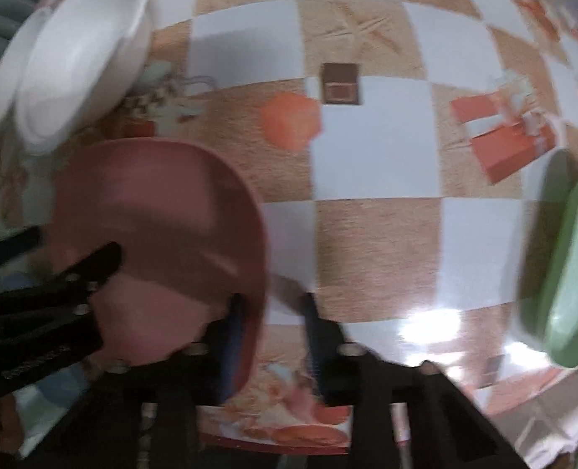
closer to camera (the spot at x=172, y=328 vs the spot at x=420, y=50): spot at x=420, y=50
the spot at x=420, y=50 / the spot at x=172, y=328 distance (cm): 21.6
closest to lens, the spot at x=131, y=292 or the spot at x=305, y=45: spot at x=305, y=45
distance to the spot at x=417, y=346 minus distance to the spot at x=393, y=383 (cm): 6.1
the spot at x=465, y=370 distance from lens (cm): 12.2
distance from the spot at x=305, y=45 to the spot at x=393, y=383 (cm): 14.9
